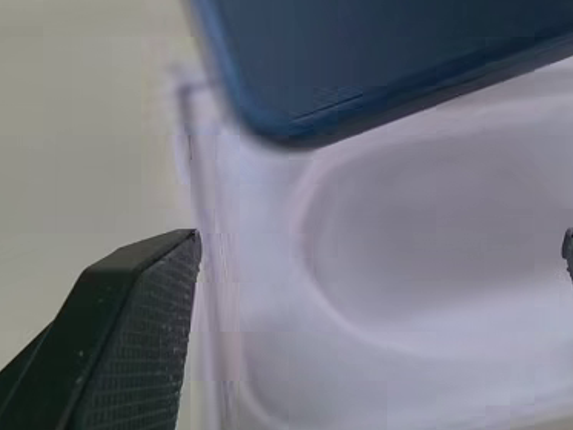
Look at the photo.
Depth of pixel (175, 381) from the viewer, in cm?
9.0 cm from the camera.

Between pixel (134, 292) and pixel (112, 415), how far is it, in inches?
Roughly 0.6 in.

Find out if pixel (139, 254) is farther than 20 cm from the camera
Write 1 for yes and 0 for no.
0

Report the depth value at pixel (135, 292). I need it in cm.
7.5 cm, roughly.

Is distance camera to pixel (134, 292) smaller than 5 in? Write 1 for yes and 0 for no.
1

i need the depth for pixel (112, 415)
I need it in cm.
It's about 6.6 cm away.

